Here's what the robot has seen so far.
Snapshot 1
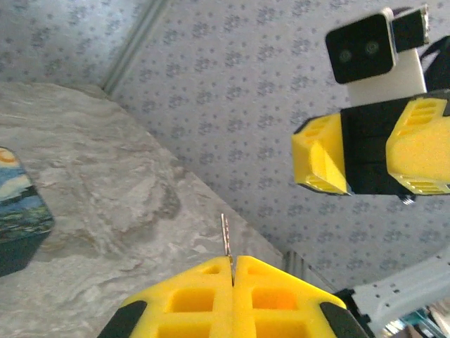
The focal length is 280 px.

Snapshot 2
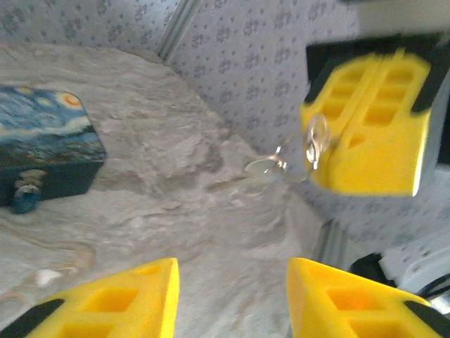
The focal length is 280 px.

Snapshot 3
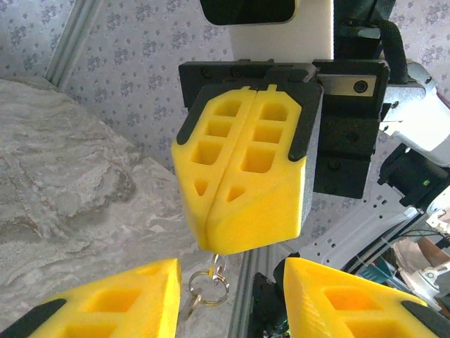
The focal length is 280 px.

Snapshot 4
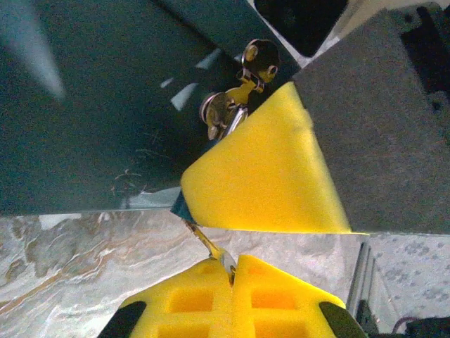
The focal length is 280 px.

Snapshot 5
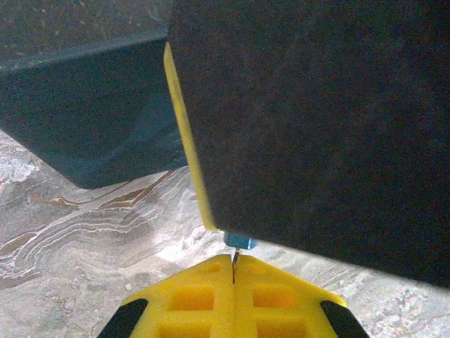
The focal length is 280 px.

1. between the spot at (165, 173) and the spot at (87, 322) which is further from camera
The spot at (165, 173)
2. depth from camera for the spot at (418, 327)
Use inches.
Approximately 4.0 inches
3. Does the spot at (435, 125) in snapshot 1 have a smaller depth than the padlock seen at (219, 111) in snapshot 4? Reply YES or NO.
NO
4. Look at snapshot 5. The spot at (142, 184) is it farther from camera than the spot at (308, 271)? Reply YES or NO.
YES
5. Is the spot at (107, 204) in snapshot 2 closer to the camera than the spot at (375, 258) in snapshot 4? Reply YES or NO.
YES
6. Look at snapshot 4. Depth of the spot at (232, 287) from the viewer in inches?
Approximately 2.8 inches
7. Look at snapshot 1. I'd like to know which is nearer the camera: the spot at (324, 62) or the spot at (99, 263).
The spot at (99, 263)
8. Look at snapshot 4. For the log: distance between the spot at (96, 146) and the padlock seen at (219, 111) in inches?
Approximately 1.5 inches
